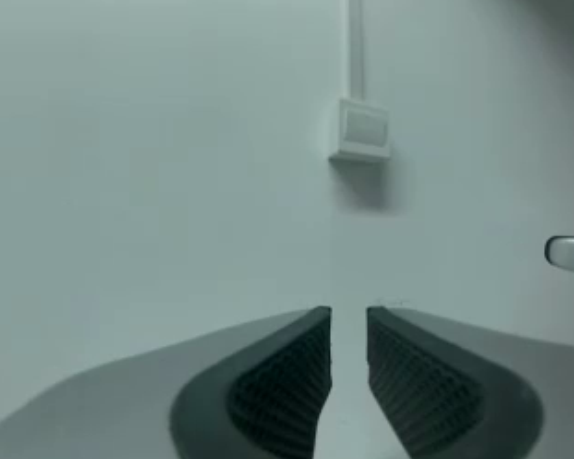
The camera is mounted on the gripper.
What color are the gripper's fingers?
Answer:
The gripper's fingers are a dark gray or black.
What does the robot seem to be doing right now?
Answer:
The gripper is facing a wall with a switch-like fixture and holding nothing, but the exact task isn't clear.
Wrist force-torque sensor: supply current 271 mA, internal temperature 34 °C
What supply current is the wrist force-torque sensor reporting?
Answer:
271 mA
Tell me the distance between the camera and the small white box at 360,133. Answer in centimeters. Number only.
Answer:
36.0
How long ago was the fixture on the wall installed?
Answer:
Can't tell from the photo.
